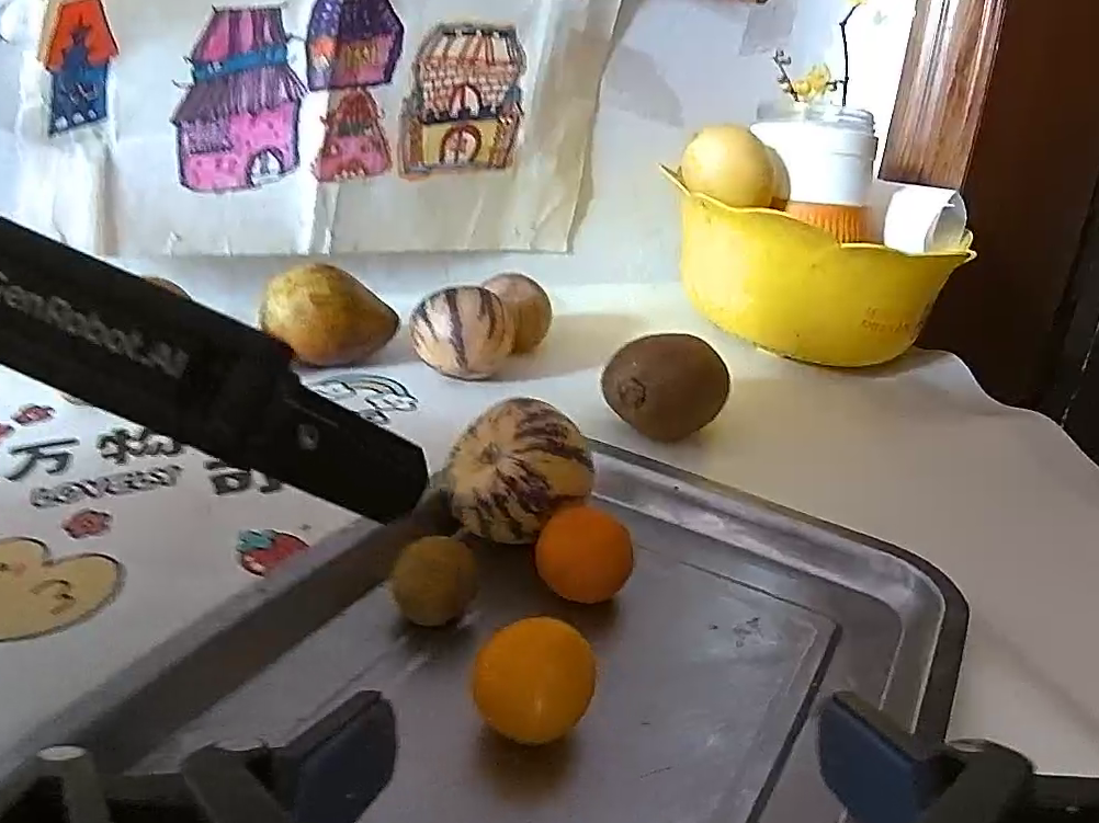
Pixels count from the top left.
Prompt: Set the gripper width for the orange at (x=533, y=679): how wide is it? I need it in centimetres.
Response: 3.2 centimetres

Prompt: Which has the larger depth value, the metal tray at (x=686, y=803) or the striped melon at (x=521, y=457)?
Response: The striped melon

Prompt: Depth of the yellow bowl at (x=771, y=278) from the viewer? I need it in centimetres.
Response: 45.7 centimetres

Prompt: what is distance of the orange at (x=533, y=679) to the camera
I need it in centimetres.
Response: 20.7 centimetres

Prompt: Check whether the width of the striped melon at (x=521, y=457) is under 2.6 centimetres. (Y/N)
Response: N

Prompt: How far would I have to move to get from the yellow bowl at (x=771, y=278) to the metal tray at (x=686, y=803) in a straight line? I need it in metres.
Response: 0.336 metres

